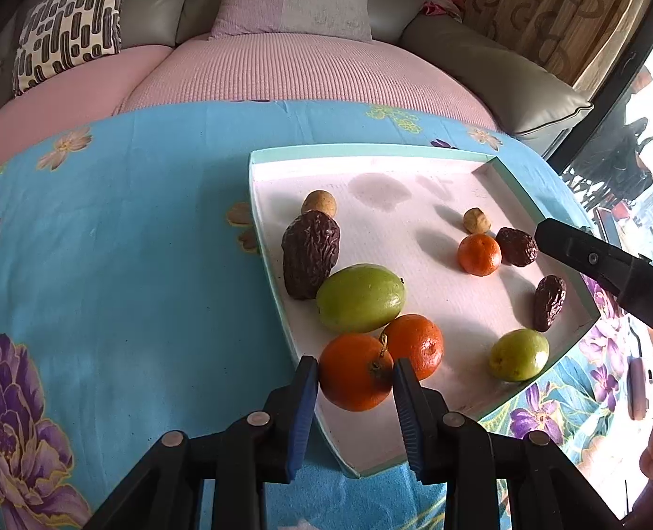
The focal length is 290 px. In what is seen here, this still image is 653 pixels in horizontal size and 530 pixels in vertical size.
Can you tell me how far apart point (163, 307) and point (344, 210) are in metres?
0.15

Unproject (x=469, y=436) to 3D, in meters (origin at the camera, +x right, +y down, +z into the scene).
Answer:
(0.037, 0.045, 0.060)

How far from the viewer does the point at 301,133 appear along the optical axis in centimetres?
28.9

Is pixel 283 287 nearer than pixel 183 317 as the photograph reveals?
No

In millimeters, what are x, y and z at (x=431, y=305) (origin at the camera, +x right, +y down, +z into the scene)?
(76, 29, 198)

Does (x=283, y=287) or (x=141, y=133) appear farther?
(x=141, y=133)

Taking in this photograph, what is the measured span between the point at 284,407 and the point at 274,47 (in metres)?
0.61

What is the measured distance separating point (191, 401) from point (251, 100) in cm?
34.2

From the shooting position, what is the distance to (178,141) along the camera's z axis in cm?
25.3

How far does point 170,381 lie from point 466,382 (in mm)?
189

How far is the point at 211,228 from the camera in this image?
0.672 ft

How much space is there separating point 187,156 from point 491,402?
0.33 meters

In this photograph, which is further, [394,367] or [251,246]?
[251,246]

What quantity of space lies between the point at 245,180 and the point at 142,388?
0.594ft

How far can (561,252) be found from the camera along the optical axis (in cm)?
11.1

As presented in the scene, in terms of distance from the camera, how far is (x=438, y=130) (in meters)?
0.36

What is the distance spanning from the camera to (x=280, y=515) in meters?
0.11

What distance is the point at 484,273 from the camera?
0.661 ft

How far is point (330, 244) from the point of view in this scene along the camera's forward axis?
17.7 centimetres

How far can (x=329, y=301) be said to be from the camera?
0.507 ft

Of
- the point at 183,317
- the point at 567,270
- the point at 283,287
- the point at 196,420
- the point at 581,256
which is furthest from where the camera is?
the point at 567,270

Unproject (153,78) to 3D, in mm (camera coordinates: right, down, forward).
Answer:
(-306, -328, 361)

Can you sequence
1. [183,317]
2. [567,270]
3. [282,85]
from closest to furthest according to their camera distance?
[183,317]
[567,270]
[282,85]
